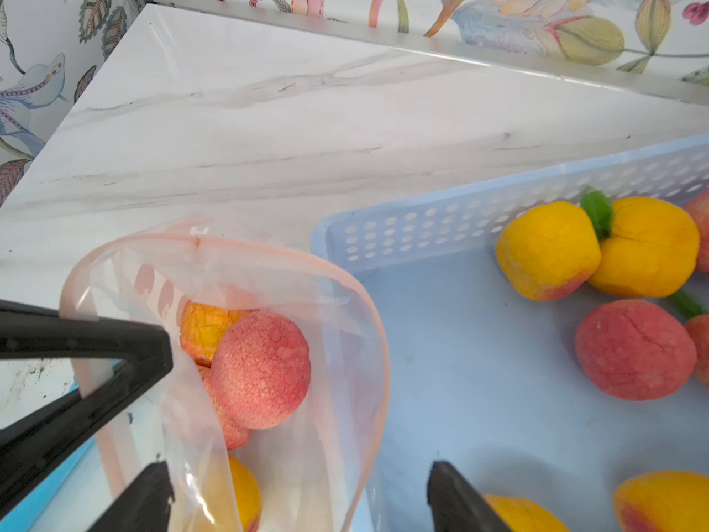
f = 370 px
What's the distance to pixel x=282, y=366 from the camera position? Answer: about 21.0cm
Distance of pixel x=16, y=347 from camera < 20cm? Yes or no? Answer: yes
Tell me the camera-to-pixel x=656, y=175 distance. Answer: about 28.5cm
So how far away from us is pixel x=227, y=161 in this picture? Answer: about 38.5cm
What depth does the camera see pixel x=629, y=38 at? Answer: about 40.1cm
